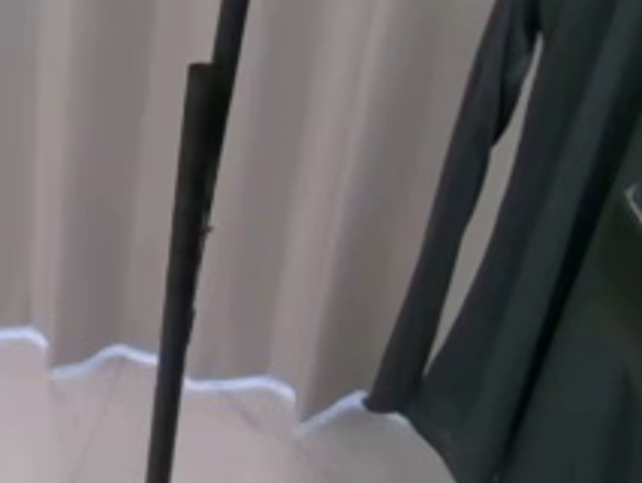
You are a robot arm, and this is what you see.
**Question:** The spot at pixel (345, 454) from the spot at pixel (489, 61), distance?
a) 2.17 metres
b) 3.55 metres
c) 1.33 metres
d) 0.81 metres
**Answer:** d)

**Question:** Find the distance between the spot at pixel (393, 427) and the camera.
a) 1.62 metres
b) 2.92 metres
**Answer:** a)

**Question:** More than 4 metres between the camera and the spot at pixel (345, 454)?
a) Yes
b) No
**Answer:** b)

